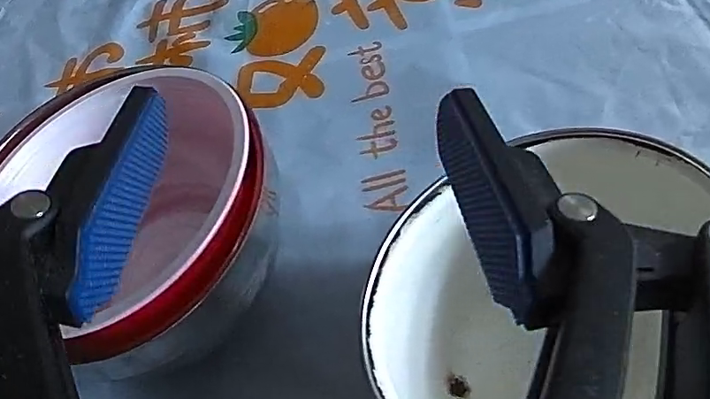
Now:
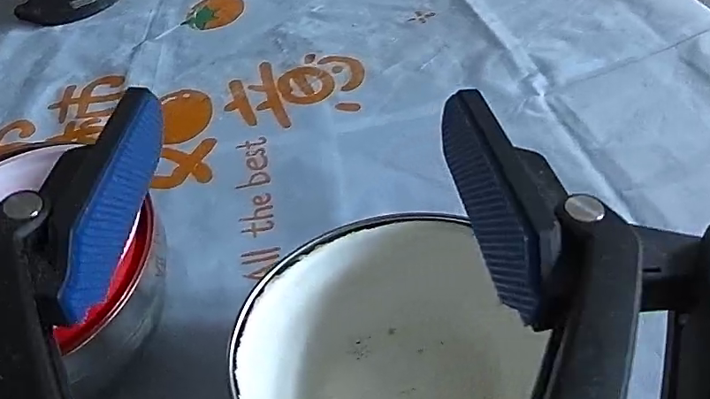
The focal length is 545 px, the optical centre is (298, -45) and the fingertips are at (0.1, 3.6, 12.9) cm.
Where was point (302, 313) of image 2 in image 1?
[438, 255]
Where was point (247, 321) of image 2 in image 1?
[382, 271]
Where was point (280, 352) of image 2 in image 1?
[415, 302]
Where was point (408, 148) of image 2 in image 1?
[540, 48]
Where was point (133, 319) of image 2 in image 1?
[249, 267]
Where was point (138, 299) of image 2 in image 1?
[252, 245]
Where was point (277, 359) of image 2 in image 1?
[411, 310]
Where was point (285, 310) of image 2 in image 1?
[420, 253]
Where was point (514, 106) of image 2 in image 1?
out of view
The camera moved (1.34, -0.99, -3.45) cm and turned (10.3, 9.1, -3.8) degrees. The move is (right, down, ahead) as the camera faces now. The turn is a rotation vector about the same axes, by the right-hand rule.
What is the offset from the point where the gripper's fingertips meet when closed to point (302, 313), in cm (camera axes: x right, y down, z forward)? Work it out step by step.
Match in image 1: (438, 255)
Lens distortion: too large to triangulate
Depth by eye ≈ 16.2 cm
Right of the camera ≈ 0.1 cm
Down from the camera ≈ 12.6 cm
Offset = (right, down, depth) - fingertips = (0.1, 12.6, 16.2) - (0.1, 3.6, 12.9) = (0.0, 9.0, 3.3) cm
If I closed now, would that point be between the fingertips? no
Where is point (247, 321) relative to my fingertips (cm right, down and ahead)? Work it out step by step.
Match in image 1: (382, 271)
Lens distortion: too large to triangulate
Depth by eye ≈ 14.5 cm
Right of the camera ≈ -1.6 cm
Down from the camera ≈ 11.7 cm
Offset = (right, down, depth) - fingertips = (-1.6, 11.7, 14.5) - (0.1, 3.6, 12.9) = (-1.7, 8.1, 1.6) cm
If I closed now, would that point be between the fingertips? no
